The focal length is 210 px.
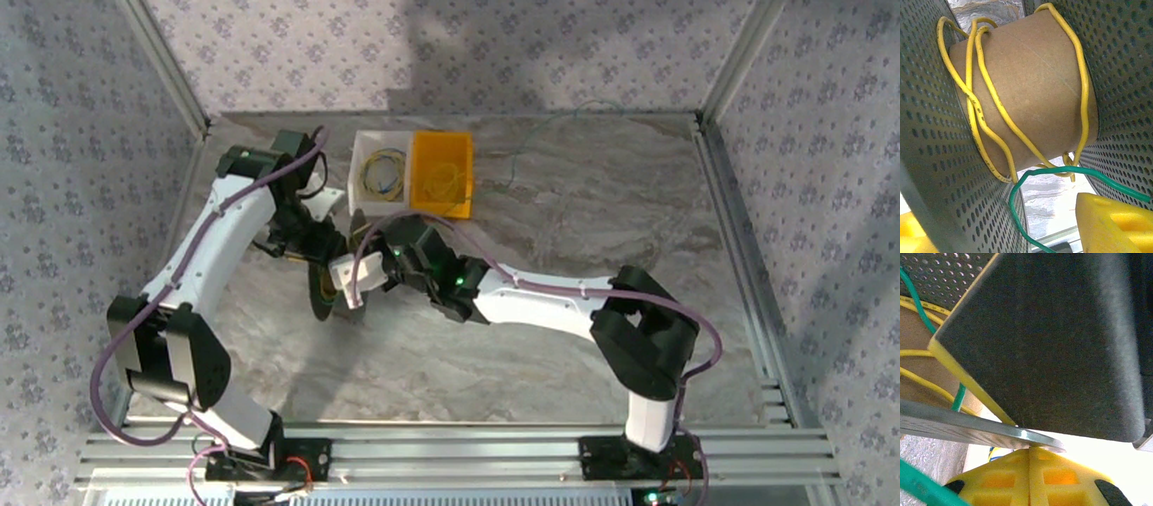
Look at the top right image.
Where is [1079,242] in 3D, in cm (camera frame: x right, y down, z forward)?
(8.6, 19.0, 33.9)

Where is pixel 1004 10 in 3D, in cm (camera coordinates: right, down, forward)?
(-2.2, -11.6, 20.5)

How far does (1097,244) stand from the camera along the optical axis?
7.0 cm

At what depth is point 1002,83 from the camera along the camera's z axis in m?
0.114

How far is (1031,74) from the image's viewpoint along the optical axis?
0.114m

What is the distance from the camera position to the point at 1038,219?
12.18 inches

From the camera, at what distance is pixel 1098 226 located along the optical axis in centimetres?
6.9

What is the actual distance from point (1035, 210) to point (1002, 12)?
260 millimetres

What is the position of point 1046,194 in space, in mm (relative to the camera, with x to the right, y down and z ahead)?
(29, 96, 295)

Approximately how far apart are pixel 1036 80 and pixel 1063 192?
8.82 inches

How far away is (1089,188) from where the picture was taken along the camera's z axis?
30.0 cm

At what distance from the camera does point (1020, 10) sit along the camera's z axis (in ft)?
0.681

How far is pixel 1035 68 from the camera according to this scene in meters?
0.114

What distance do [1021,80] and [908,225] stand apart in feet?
0.274

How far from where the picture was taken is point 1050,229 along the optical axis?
321 millimetres
